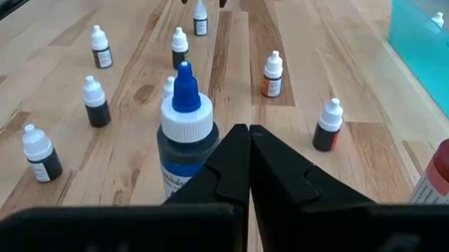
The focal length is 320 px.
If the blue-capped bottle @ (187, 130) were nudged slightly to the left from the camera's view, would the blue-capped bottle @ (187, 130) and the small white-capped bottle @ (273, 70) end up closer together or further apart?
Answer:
further apart
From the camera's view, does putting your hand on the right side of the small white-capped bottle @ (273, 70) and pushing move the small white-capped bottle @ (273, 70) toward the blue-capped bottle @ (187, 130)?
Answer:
yes
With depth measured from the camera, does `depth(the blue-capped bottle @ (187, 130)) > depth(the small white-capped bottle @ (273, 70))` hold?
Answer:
no
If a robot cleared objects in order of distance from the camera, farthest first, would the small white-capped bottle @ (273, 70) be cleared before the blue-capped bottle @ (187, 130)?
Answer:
yes
